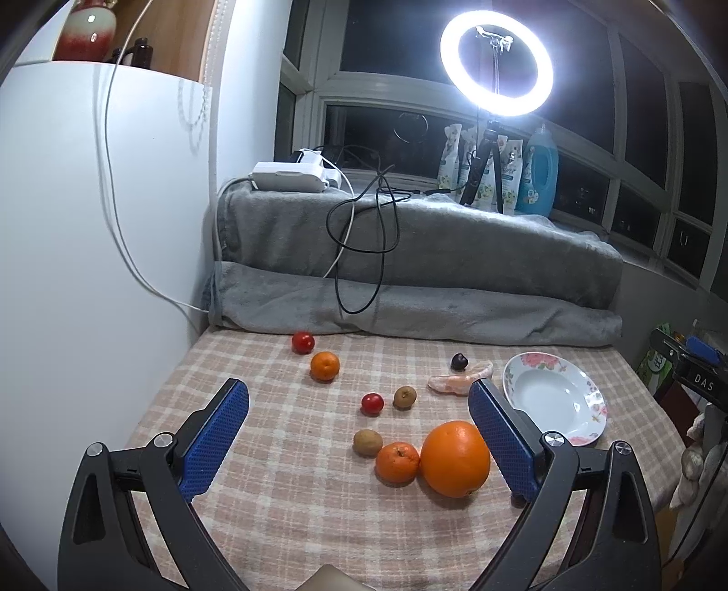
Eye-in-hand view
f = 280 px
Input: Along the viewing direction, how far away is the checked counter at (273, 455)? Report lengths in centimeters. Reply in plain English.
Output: Looking through the camera, the checked counter at (273, 455) is about 23.9 centimeters away.
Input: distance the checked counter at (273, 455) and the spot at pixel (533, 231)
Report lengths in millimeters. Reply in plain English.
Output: The vector from the checked counter at (273, 455) to the spot at pixel (533, 231) has a length of 499 millimeters.
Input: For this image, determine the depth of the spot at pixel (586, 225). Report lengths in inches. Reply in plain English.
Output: The z-distance from the camera to the spot at pixel (586, 225) is 42.7 inches.
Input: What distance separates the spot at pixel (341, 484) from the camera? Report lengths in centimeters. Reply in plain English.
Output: The distance between the lens and the spot at pixel (341, 484) is 22.0 centimeters.
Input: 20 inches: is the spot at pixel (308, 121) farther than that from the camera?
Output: Yes.
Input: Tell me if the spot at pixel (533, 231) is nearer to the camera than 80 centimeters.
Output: Yes.
